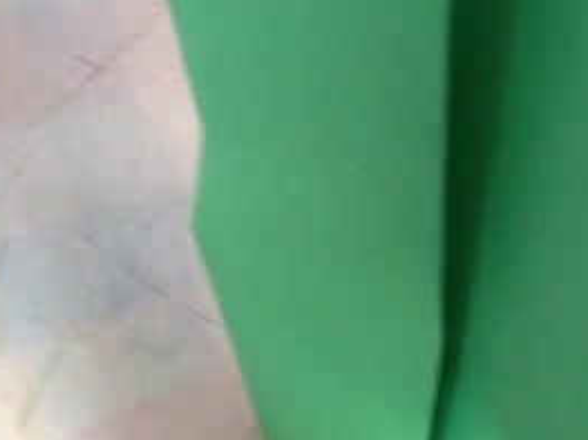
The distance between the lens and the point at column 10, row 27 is 18.4 centimeters.
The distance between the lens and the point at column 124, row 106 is 16.0 centimeters.
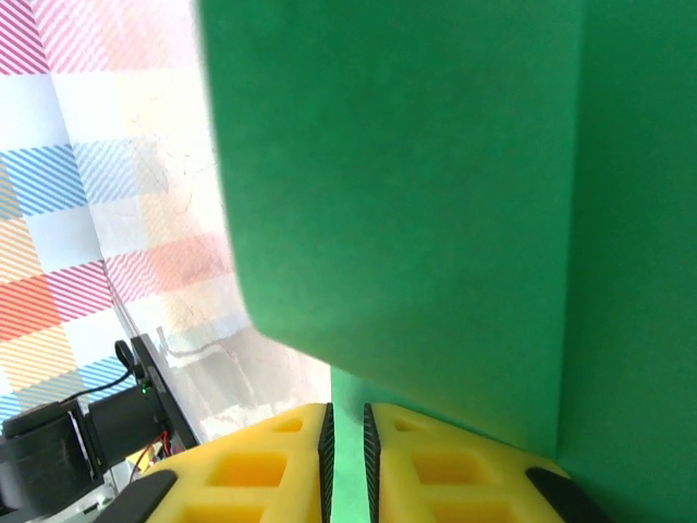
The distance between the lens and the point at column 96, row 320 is 67.4 centimeters.
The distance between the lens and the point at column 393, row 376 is 8.5 centimeters.
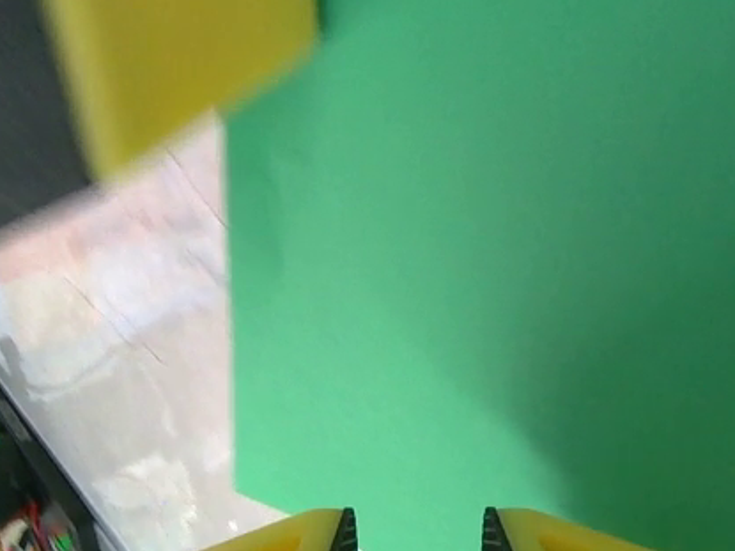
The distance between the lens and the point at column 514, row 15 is 7.9 centimeters.
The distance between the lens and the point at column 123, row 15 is 8.0 centimeters.
